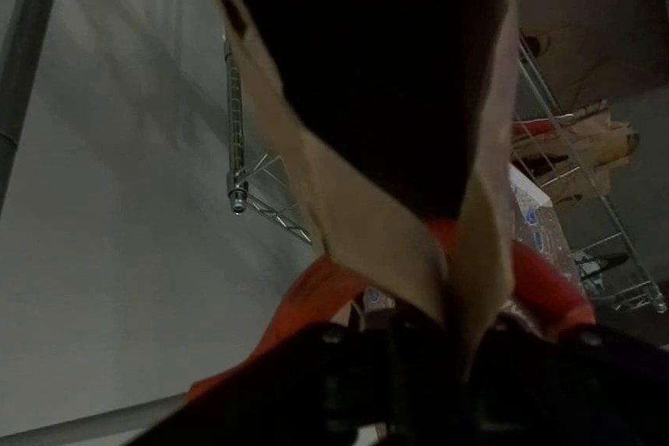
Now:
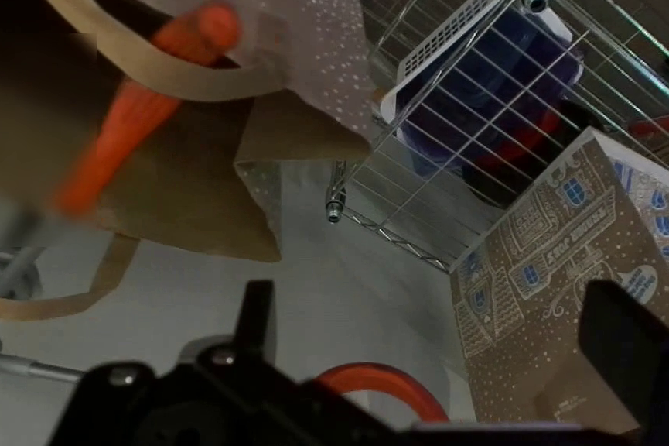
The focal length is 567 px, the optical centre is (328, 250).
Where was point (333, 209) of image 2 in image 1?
[238, 198]
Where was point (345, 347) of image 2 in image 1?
[230, 330]
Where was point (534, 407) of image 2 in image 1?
hidden
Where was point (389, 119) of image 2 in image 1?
hidden
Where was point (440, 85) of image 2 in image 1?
hidden
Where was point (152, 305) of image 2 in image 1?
[41, 313]
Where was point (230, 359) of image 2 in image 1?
on the gripper
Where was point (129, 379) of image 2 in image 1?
on the gripper
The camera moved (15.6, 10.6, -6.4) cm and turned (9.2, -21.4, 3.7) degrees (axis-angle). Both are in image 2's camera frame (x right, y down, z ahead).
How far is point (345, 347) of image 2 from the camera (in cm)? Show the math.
Match in image 1: (230, 330)
Lens distortion: small
Corrected for the turn = (230, 330) rotated by (-9.2, 21.4, -3.7) degrees = (454, 427)
Parallax in x = 454 - 345 = 109 px
Pixels from centre = 454 - 328 = 126 px
Depth = (focal length * move right - pixels from centre * move ahead) / parallax = (567 * 15.6 - 126 * (-6.4)) / 109 = (8845.2 - (-806.4)) / 109 = 9651.6 / 109 = 88.5 cm
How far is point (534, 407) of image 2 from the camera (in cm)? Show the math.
Match in image 1: hidden, so can't triangulate
Depth by eye ~ 66.3 cm
